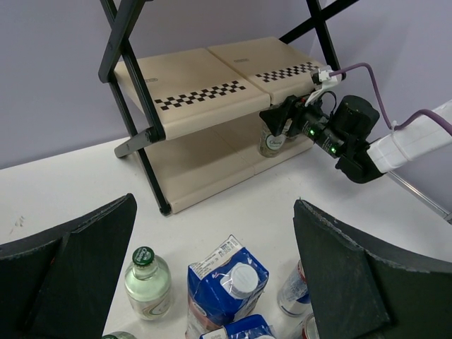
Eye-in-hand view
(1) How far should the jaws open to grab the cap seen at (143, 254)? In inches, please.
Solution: 1.0 inches
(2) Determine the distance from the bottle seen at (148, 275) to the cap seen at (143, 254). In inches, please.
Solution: 1.3 inches
